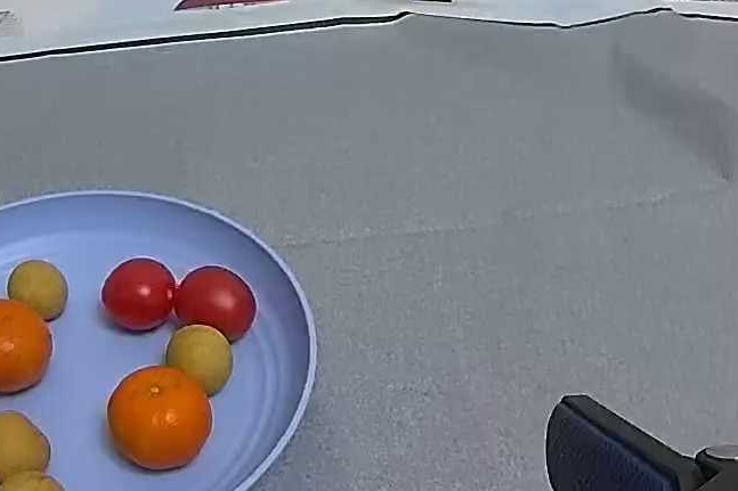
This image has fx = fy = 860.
Ignoring horizontal offset, is the orange near (x=154, y=408) down or up from the smaller yellow fruit near (x=34, y=285) in the frame?
Answer: down
Can you tell me if the orange near (x=154, y=408) is right or left of the smaller yellow fruit near (x=34, y=285) in this shot?
Answer: right
Going by the photo, to move the yellow-green fruit near (x=199, y=351) to where the smaller yellow fruit near (x=34, y=285) is, would you go right or left?
Answer: left
Would the robot find the orange near (x=154, y=408) too wide for its fingers, which open to 8 cm?
Answer: no
